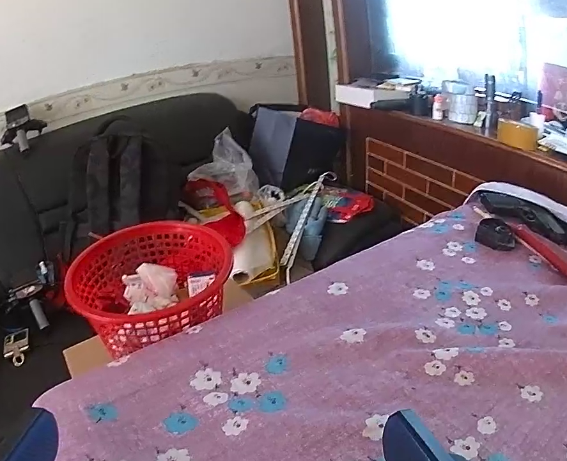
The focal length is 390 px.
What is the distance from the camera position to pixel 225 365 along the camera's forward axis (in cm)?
34.4

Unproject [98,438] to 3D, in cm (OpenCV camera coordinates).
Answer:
(-14.6, 16.6, 25.9)

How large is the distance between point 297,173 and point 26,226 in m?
0.910

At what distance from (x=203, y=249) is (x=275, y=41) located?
148.0cm

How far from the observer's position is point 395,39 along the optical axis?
1295mm

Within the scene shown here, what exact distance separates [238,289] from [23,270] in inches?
29.81

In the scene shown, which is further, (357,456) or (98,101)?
(98,101)

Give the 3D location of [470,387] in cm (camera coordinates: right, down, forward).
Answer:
(17.8, 13.3, 31.2)

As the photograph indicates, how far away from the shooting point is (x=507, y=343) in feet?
1.185

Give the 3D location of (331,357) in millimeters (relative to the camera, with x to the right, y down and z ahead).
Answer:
(47, 117, 355)

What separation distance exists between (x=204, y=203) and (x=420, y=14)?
984mm

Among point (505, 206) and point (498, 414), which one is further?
point (505, 206)

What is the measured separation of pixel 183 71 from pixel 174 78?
52 mm

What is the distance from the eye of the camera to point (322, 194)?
51.03 inches

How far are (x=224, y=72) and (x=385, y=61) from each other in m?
0.675

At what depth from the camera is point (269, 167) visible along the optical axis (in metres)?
1.333

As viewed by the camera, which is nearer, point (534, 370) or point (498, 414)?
point (498, 414)

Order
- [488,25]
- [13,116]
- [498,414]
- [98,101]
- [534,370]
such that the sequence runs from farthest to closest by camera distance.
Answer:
1. [98,101]
2. [13,116]
3. [488,25]
4. [534,370]
5. [498,414]

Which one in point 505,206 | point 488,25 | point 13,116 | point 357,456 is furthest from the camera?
point 13,116

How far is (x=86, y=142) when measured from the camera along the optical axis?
1.012 m

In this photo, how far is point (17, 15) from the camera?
104.8 centimetres

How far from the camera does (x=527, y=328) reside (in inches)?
14.94

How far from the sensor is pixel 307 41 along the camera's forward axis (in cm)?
146.6
